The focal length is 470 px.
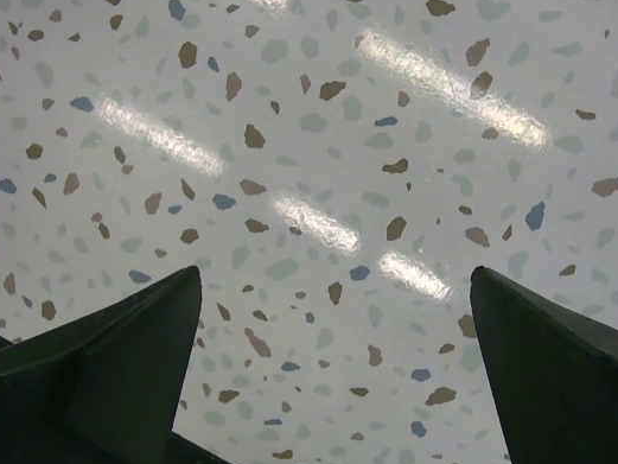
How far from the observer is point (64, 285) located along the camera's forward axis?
42.0 centimetres

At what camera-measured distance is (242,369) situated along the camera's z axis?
0.410m

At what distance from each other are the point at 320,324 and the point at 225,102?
19.1 cm

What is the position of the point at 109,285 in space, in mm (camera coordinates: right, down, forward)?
(-171, 46, 412)

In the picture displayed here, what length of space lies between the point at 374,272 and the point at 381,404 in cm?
11.8

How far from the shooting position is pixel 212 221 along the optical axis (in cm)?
38.0

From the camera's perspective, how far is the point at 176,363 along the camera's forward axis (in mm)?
129

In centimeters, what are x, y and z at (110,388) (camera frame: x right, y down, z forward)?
(-3.8, 3.0, 9.4)

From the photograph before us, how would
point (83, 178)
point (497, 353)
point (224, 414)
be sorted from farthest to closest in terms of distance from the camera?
1. point (224, 414)
2. point (83, 178)
3. point (497, 353)

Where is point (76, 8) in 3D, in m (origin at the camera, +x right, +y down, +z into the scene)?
(-0.175, -0.169, 0.356)

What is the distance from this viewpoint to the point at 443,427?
1.278 ft

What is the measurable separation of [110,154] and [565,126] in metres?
0.345

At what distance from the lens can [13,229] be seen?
1.363 ft

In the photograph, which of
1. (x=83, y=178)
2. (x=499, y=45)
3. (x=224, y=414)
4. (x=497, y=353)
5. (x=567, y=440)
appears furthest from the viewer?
(x=224, y=414)

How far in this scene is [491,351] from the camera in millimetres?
128

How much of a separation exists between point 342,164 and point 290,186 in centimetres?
4.4

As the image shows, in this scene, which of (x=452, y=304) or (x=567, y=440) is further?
(x=452, y=304)

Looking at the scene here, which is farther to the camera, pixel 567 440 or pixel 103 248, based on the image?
pixel 103 248

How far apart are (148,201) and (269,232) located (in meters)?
0.102

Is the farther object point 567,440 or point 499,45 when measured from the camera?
point 499,45

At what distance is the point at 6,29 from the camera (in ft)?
1.214

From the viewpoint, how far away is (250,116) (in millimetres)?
353

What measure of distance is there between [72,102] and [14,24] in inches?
2.83
